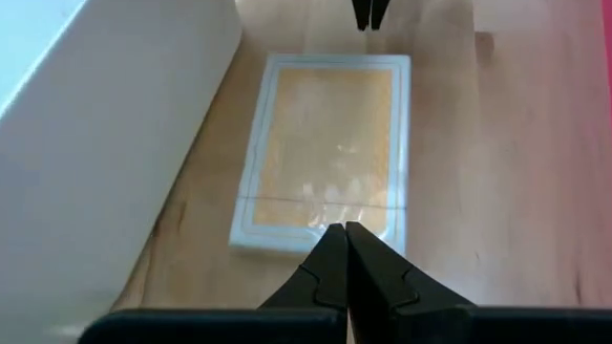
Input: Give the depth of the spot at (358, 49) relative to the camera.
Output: Close to 16.3 centimetres.
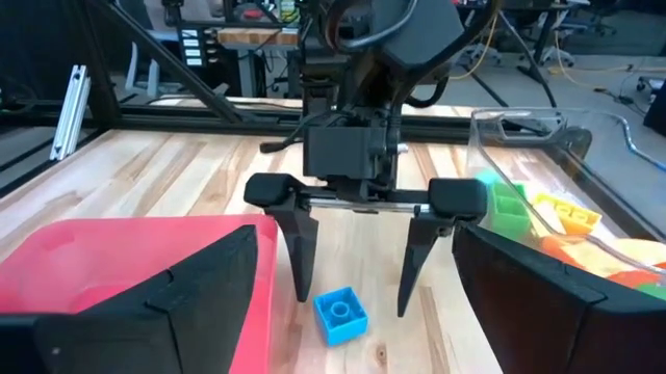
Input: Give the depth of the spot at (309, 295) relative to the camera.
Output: Close to 29.4 centimetres.
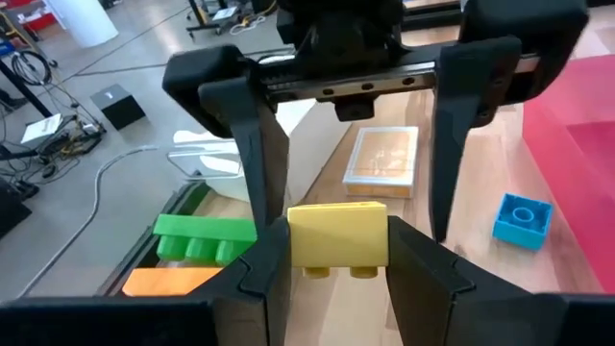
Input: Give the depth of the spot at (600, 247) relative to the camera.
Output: Close to 20.1 centimetres.
